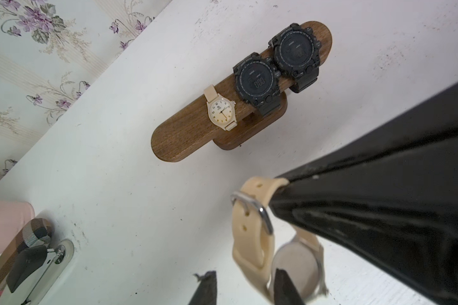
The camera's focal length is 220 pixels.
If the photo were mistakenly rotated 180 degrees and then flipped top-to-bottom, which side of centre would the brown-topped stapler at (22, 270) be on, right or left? right
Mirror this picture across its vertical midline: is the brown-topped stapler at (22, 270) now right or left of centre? right
